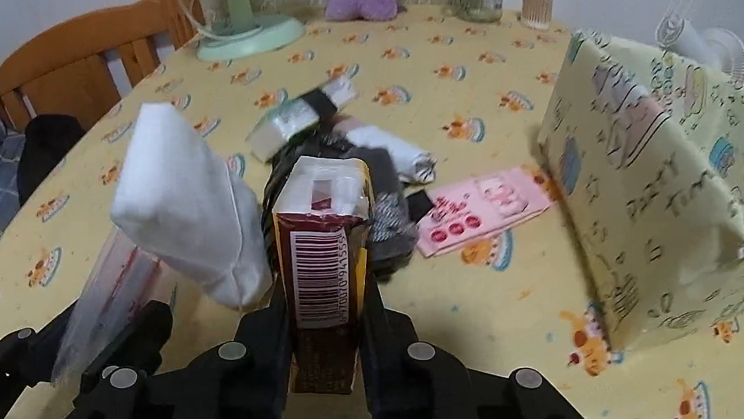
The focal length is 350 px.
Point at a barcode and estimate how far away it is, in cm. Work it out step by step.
Location: (319, 254)
Opposite edges: (293, 280), (349, 277)
Span in pixels = sqrt((349 - 293)^2 + (280 - 277)^2) = 56 px
Real span: about 1.4 cm
Distance from the camera = focal length * real span / span in pixels = 350 * 1.4 / 56 = 8.7 cm
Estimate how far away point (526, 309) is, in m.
0.149
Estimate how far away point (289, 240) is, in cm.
8.5
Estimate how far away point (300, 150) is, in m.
0.212
